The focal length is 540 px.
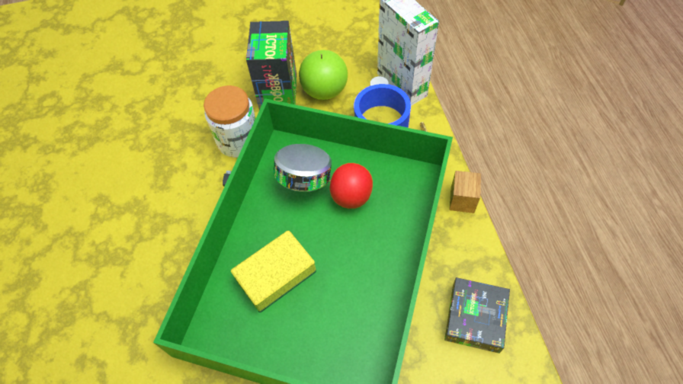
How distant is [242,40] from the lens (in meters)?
1.022

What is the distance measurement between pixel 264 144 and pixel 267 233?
159 mm

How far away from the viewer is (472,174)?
0.796m

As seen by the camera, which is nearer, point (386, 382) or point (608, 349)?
point (386, 382)

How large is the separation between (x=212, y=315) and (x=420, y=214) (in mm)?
338

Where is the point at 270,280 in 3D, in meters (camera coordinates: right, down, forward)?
(-0.097, 0.121, 0.731)

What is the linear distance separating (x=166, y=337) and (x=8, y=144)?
499mm

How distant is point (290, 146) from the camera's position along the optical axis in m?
0.811

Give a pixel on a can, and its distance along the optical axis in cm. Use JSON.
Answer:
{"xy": [302, 168], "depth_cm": 76.7}

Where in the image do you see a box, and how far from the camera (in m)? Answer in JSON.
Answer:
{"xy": [478, 315], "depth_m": 0.708}

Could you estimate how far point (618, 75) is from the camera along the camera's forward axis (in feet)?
6.530

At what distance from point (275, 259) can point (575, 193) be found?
132.0cm

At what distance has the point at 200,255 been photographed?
0.726 m

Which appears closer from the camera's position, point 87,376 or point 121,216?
point 87,376

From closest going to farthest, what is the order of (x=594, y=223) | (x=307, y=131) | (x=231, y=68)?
1. (x=307, y=131)
2. (x=231, y=68)
3. (x=594, y=223)

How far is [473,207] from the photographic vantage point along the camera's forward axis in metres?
0.802

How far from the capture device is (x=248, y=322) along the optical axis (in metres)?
0.741

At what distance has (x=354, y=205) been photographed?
788 millimetres

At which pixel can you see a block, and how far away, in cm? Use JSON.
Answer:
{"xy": [465, 191], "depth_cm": 78.2}

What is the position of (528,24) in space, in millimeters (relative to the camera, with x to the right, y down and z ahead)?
(749, -673, 2143)
